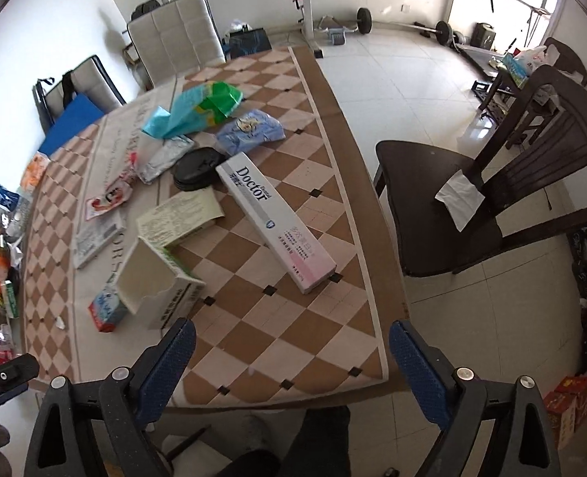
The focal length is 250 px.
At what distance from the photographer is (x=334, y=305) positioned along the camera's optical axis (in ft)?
0.878

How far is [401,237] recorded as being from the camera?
2.142 ft

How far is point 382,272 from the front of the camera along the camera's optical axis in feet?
0.904

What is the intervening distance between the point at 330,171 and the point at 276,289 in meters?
0.170

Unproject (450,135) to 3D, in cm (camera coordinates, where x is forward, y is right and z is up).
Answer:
(122.8, 95.7, 64.3)

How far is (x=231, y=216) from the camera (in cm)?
32.0

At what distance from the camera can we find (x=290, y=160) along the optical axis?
341mm

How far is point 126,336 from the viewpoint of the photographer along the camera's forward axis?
274 mm

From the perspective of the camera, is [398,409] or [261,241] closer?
[261,241]

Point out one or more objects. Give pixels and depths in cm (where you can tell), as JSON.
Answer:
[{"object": "open white-and-green carton", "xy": [155, 283]}, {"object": "teal bag", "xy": [196, 109]}, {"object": "dark chair", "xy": [477, 186], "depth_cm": 68.5}, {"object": "white chair", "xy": [175, 39]}, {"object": "red box", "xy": [567, 401]}, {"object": "red-and-blue milk box", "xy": [106, 306], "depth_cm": 28.0}]

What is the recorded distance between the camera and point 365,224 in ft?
0.981

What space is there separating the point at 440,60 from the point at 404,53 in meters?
0.340

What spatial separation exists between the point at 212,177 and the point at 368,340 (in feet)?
0.957

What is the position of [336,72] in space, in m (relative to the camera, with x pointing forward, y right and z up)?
(1.466, 0.304, 1.165)

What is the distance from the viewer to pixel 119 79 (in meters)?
1.164

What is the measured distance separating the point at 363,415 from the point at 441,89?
2062 mm

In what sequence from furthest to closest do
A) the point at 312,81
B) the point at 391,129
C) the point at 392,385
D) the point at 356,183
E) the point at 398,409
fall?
the point at 391,129, the point at 398,409, the point at 312,81, the point at 356,183, the point at 392,385

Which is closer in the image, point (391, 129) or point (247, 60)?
point (247, 60)
